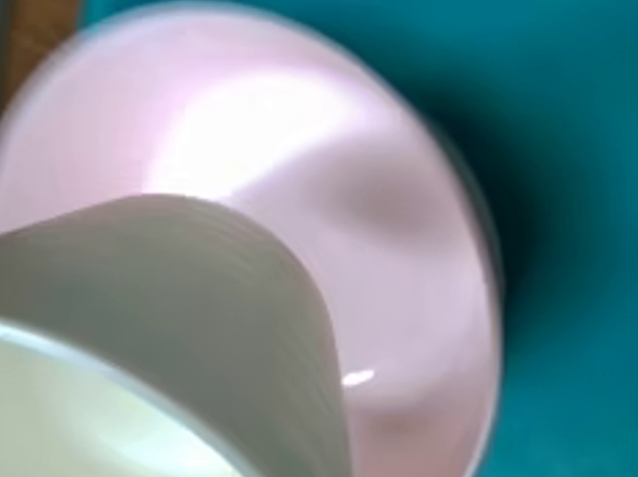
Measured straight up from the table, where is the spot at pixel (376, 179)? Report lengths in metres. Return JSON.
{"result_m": 0.022}
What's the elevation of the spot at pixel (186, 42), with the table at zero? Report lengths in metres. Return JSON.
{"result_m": 0.044}
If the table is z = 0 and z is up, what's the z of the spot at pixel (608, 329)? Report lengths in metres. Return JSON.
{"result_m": 0.000}
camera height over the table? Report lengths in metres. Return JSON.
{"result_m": 0.191}
